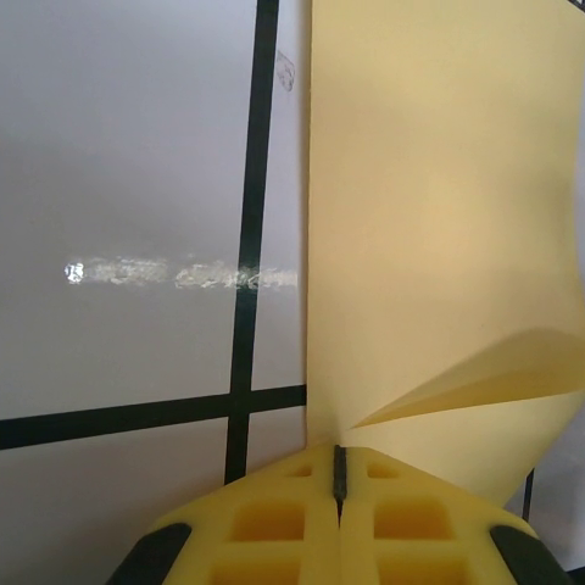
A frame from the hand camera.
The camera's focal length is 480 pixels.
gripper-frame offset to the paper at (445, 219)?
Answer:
0.9 inches right; 1.5 inches up; 1.4 inches forward
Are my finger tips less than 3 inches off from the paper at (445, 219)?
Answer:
Yes
